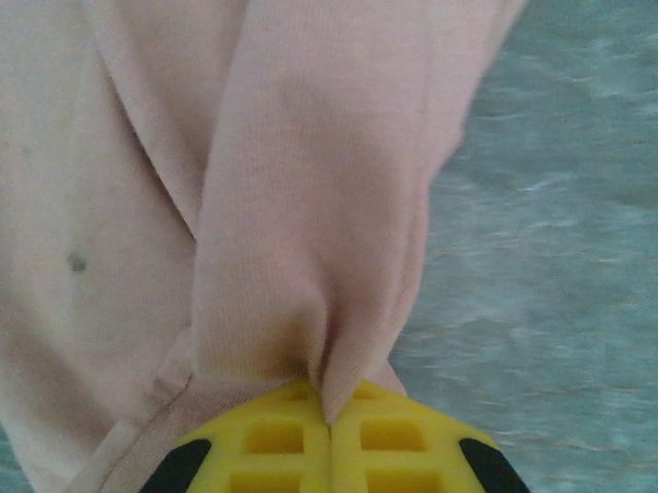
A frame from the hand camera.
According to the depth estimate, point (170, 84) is 11.0 cm from the camera.
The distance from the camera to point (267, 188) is 9.4 cm.
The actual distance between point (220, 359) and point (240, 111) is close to 5.9 cm.
